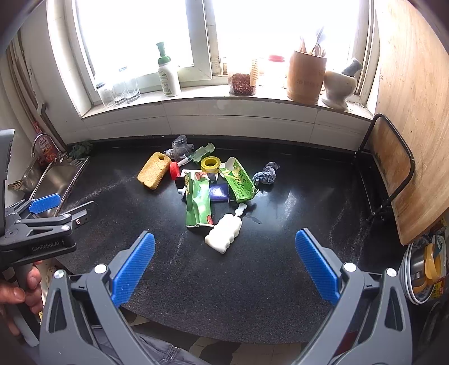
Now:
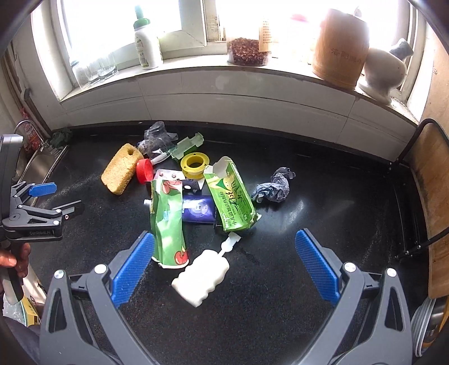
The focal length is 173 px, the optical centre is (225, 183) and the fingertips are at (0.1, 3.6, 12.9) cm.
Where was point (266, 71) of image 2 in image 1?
[255, 98]
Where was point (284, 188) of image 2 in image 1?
[272, 174]
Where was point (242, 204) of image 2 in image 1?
[246, 184]
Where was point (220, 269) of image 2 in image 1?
[237, 224]
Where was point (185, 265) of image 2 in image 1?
[213, 225]
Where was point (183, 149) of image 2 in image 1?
[200, 154]
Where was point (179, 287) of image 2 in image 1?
[210, 240]
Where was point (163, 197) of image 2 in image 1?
[196, 182]
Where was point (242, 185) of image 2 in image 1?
[245, 173]
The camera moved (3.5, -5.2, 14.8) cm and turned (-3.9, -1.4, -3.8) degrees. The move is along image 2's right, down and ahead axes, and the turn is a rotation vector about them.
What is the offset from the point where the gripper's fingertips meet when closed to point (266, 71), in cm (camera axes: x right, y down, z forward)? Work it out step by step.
In image 1: (255, 98)
Lens distortion: too large to triangulate
Estimated depth ≈ 24.0 cm
Right of the camera ≈ 6.9 cm
Down from the camera ≈ -19.0 cm
From the fingertips = (right, down, depth) - fingertips = (6.9, -19.0, 24.0) - (0.1, 3.6, 12.9) = (6.8, -22.6, 11.1) cm
Is that point where the fingertips would close? no
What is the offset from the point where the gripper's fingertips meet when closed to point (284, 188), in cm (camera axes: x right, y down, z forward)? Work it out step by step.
In image 1: (272, 174)
Lens distortion: small
With the camera's turn undone = (272, 174) rotated by (3.9, 1.4, 3.8) degrees = (278, 165)
Parallax in y = 165 - 188 = -23 px
Pixels from centre = 165 - 183 = -18 px
Depth = (focal length · move down - pixels from centre · move ahead) / parallax = (173 · (-5.2) - (-18) · 14.8) / (-23) = (-899.6 - (-266.4)) / (-23) = -633.2 / (-23) = 27.5 cm
Right of the camera ≈ 9.8 cm
Down from the camera ≈ 0.7 cm
From the fingertips = (right, down, depth) - fingertips = (9.8, 0.7, 27.5) - (0.1, 3.6, 12.9) = (9.7, -2.9, 14.6) cm
Is that point where the fingertips would close? no
